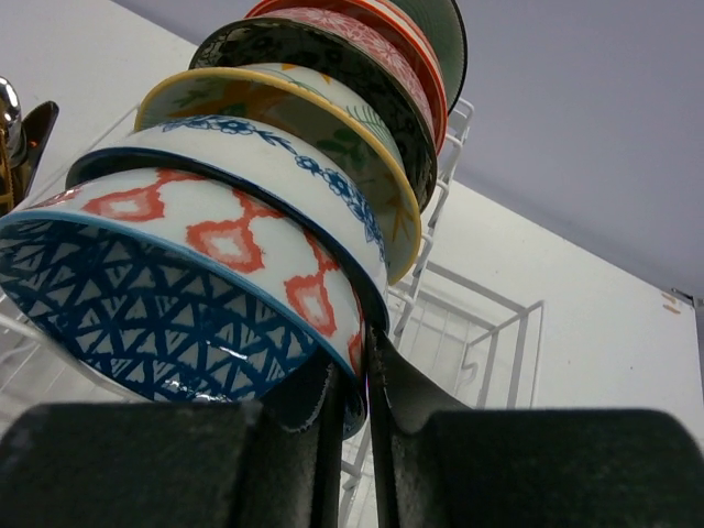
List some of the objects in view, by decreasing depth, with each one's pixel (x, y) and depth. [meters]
white wire dish rack: [484, 353], 0.507 m
blue and white bowl: [169, 285], 0.162 m
black patterned bowl: [253, 41], 0.156 m
yellow rimmed bowl: [329, 117], 0.142 m
blue and white bowl: [274, 166], 0.113 m

